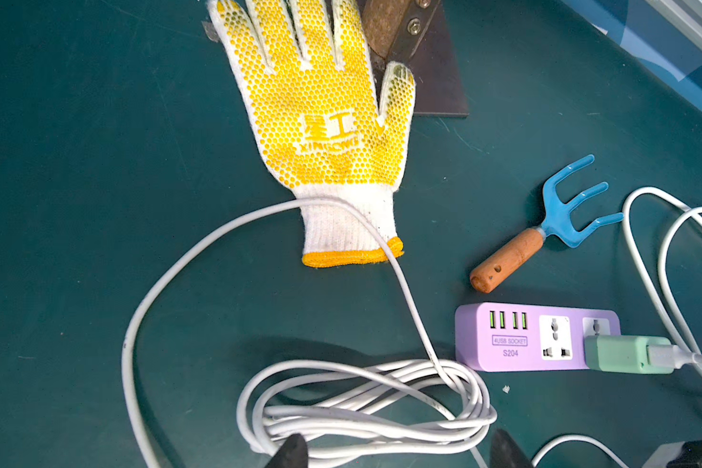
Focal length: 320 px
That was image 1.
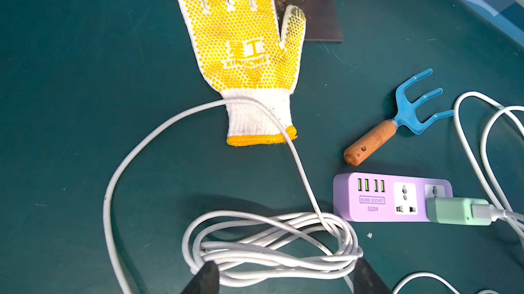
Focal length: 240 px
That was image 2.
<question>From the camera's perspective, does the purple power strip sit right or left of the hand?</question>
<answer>Right.</answer>
